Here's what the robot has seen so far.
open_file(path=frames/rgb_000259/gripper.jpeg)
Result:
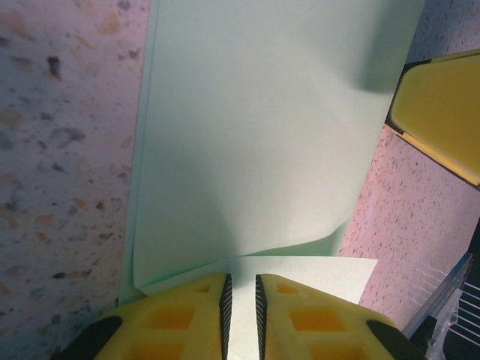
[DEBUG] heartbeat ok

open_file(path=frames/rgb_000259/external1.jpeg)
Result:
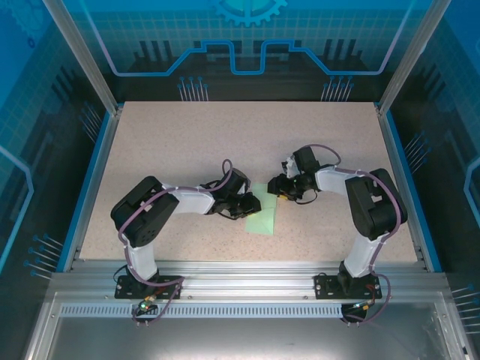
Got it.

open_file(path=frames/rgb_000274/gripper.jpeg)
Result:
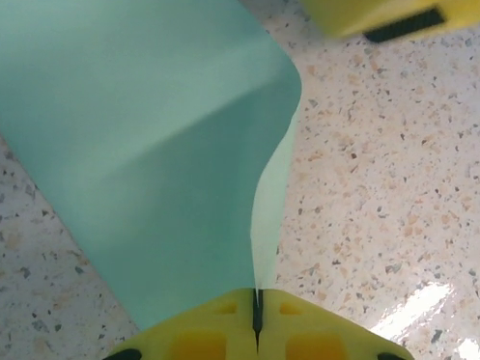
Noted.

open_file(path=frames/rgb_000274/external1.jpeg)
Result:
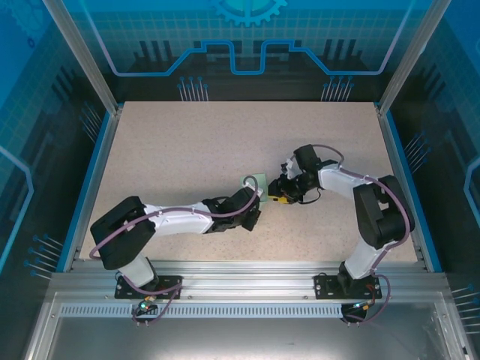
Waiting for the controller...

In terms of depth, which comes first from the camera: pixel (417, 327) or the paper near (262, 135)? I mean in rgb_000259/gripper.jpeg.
the paper near (262, 135)
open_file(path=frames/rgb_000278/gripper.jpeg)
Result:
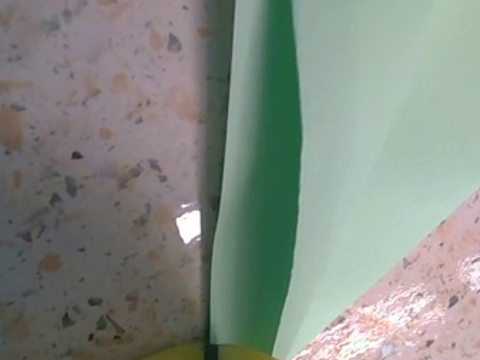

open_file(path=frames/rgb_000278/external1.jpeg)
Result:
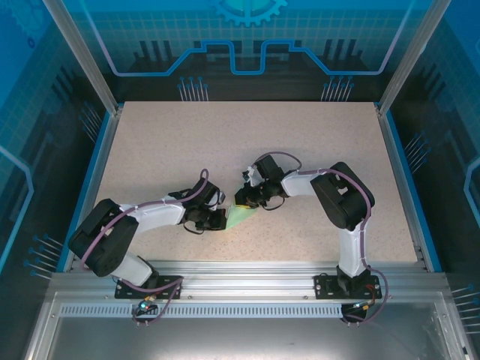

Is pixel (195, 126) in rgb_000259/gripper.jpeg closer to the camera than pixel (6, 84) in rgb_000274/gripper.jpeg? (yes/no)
yes
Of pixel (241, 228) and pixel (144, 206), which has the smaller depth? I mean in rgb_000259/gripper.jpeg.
pixel (144, 206)
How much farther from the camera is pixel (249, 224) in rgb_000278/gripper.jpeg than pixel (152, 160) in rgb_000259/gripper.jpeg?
2.4cm
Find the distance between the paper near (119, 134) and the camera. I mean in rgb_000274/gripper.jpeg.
13.8cm
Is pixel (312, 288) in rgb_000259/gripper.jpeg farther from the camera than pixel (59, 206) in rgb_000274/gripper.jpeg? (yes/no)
no
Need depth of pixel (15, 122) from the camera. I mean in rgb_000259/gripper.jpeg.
4.8cm
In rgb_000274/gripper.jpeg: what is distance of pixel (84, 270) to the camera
13.0cm
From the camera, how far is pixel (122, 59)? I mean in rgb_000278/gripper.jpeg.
7.3cm
